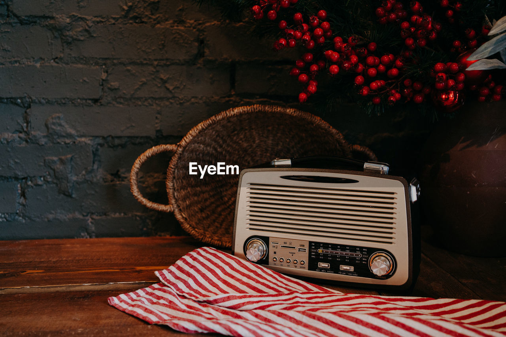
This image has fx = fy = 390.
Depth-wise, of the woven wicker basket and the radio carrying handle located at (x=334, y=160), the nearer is the radio carrying handle.
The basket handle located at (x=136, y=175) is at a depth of 66.7 cm.
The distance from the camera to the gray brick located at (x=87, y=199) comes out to 75.8 cm.
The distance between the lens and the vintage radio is 52.9 cm.
